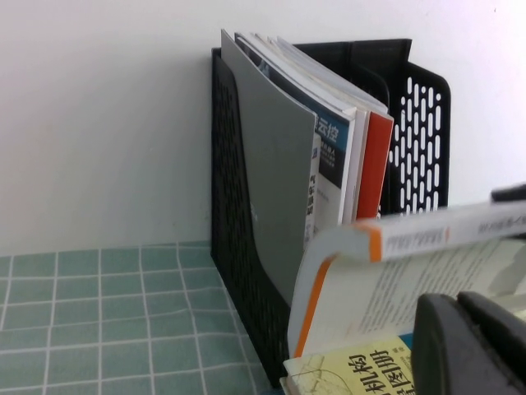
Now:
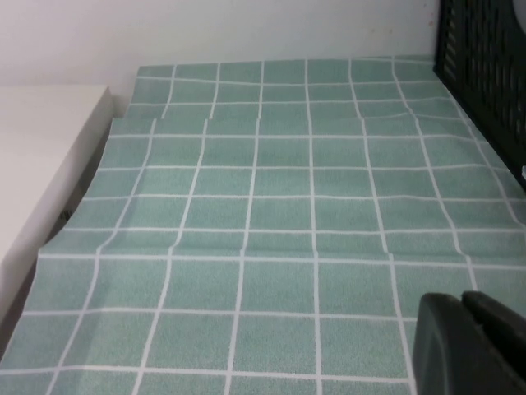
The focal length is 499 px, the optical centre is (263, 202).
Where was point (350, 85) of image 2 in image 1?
[140, 275]
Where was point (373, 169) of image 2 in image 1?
[155, 376]
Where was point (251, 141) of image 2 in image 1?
[42, 355]
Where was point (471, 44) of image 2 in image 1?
[232, 254]
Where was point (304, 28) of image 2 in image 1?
[97, 224]
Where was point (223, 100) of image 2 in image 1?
[16, 301]
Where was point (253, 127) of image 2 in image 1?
[45, 337]
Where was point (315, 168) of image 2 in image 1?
[103, 380]
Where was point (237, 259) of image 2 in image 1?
out of view
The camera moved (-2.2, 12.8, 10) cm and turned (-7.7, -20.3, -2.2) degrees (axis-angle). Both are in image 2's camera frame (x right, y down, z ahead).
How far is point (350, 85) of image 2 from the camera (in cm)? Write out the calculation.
Match in image 1: (140, 275)
Lens distortion: small
Corrected for the turn = (140, 275) rotated by (7.7, 20.3, 2.2) degrees = (319, 205)
Shift in y = 205 - 85 = 120 px
Pixels from centre = 205 - 202 = 3 px
Depth = (focal length * move down - pixels from centre * move ahead) / shift = (499 * 12.8 - 3 * 10) / 120 = (6387.2 - 30) / 120 = 6357.2 / 120 = 53.0 cm
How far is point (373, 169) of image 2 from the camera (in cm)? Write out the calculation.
Match in image 1: (155, 376)
Lens distortion: small
Corrected for the turn = (155, 376) rotated by (7.7, 20.3, 2.2) degrees = (330, 301)
Shift in y = 301 - 169 = 132 px
Pixels from centre = 301 - 202 = 99 px
Depth = (focal length * move down - pixels from centre * move ahead) / shift = (499 * 12.8 - 99 * 10) / 132 = (6387.2 - 990) / 132 = 5397.2 / 132 = 40.9 cm
